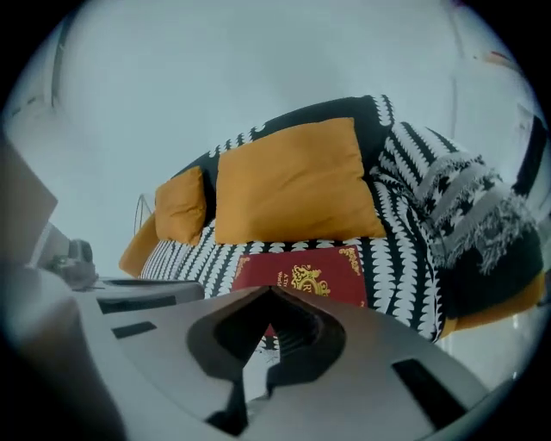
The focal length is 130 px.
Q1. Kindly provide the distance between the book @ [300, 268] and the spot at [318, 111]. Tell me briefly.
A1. 49.8 cm

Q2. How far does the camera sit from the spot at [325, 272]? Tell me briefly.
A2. About 22.2 cm.

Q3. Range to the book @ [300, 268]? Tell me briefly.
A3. 24.6 cm, roughly.

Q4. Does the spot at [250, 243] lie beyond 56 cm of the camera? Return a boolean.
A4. false

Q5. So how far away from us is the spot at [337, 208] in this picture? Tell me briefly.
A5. Estimated at 26.1 cm.

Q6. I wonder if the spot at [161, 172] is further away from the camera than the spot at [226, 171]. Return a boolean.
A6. true

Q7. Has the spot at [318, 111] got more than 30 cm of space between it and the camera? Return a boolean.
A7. true

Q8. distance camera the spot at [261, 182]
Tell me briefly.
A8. 34.7 cm.

